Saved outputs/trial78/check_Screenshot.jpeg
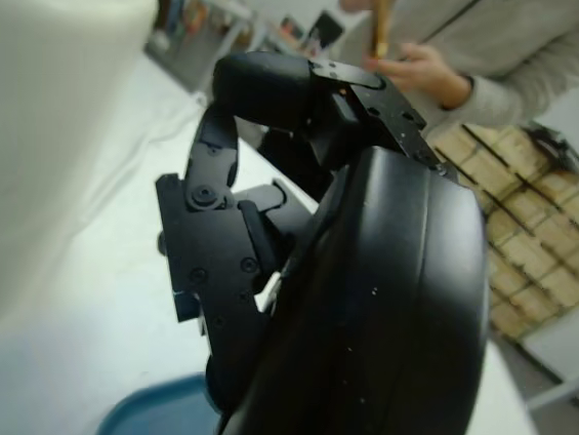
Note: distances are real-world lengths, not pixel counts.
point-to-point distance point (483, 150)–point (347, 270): 119 inches
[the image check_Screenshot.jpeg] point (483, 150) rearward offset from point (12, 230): 98 inches
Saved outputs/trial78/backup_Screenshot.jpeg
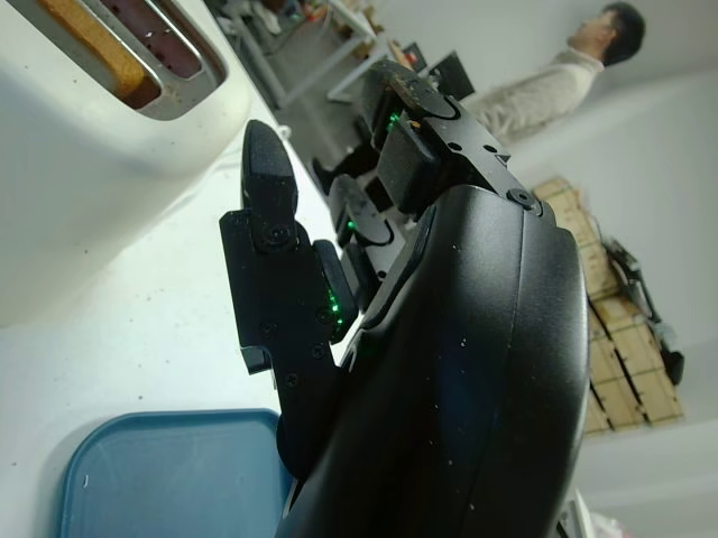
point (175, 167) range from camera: 5 inches
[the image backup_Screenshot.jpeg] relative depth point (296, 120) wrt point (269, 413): 84 inches
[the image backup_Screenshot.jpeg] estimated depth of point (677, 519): 102 inches
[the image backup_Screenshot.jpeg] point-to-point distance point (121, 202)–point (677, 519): 169 inches
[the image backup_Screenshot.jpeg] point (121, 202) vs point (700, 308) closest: Point (121, 202)
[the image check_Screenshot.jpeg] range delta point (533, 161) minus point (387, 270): 96 inches
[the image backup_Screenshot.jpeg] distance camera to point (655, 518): 105 inches
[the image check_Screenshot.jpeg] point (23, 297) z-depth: 6 inches
